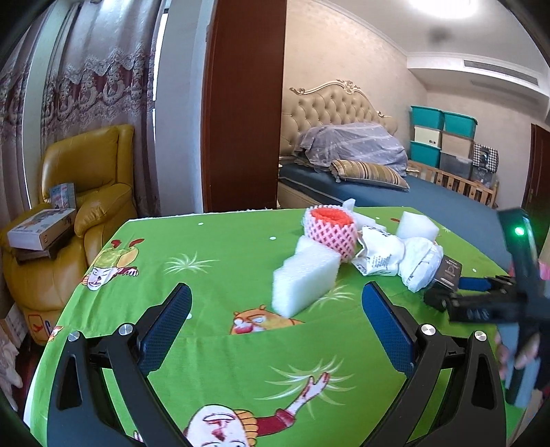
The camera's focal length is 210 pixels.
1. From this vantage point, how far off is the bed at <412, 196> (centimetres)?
122.0 cm
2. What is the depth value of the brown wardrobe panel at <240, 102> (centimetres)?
59.0 cm
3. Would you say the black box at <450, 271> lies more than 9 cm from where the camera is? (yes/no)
yes
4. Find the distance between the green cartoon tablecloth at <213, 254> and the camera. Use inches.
12.3 in
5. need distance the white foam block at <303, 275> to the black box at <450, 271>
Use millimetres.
215 mm
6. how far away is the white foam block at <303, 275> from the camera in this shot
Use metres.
0.203 m
